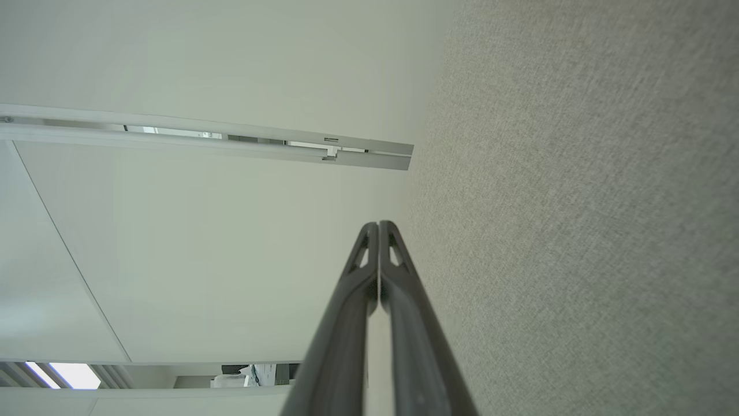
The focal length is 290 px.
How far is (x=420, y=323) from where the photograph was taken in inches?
2.52

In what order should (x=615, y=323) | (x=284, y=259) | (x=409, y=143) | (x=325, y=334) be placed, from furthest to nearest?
1. (x=284, y=259)
2. (x=409, y=143)
3. (x=615, y=323)
4. (x=325, y=334)

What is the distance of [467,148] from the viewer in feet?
0.847

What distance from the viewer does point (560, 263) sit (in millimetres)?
156

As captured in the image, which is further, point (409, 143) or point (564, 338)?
point (409, 143)

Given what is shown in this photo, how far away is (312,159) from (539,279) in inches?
26.00

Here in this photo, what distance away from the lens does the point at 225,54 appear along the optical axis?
0.612 metres

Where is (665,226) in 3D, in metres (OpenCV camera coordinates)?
(0.121, 0.008, 0.110)

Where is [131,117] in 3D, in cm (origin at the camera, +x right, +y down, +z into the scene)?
(-54.3, -20.8, 65.1)

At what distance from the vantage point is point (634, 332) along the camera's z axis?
0.394ft

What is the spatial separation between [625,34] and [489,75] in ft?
0.371

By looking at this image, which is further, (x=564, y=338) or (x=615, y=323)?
(x=564, y=338)

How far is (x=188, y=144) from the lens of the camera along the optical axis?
71.0 cm

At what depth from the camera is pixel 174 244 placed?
2.837 feet

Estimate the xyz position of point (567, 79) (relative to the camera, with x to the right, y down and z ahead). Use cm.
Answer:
(11.4, -7.2, 15.8)

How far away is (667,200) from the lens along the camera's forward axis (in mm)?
110

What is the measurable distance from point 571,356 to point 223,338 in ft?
4.162

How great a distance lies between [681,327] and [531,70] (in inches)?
6.33

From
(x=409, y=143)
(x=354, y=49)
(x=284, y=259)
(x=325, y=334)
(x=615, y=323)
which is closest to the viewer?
(x=325, y=334)

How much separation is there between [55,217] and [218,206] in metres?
0.470

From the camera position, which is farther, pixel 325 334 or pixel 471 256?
pixel 471 256

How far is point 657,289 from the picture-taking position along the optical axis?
112mm

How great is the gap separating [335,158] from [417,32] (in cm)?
35.0
